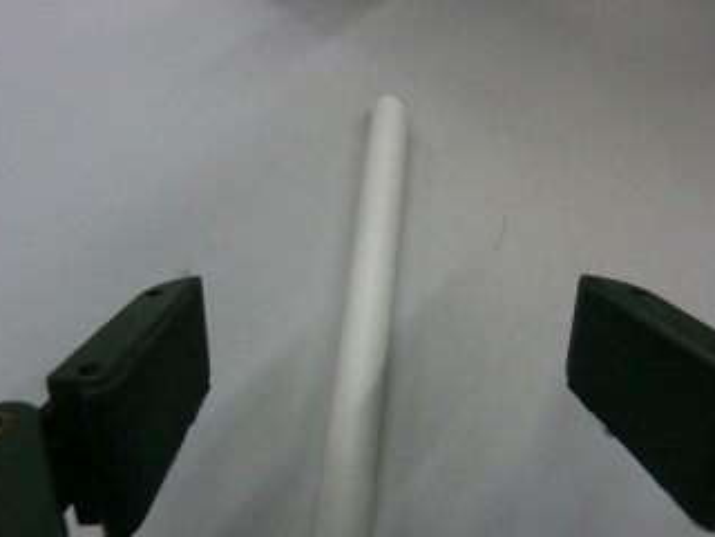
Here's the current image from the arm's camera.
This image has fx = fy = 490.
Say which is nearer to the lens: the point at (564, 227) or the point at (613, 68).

the point at (564, 227)

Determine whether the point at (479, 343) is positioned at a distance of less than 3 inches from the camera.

no

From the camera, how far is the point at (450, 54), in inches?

7.5 inches

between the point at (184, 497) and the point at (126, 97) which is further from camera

the point at (126, 97)

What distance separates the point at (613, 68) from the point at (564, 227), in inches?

3.4 inches

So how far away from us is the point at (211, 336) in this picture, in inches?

5.1 inches

